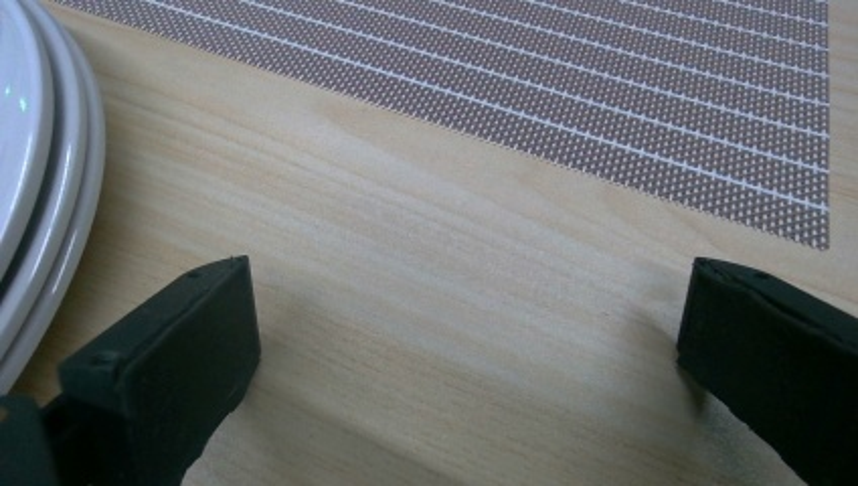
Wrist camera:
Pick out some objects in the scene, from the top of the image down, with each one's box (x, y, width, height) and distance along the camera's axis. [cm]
1. brown striped placemat: [57, 0, 773, 249]; 12.8 cm
2. white plate: [0, 0, 87, 356]; 8.1 cm
3. white plate: [0, 30, 105, 365]; 8.5 cm

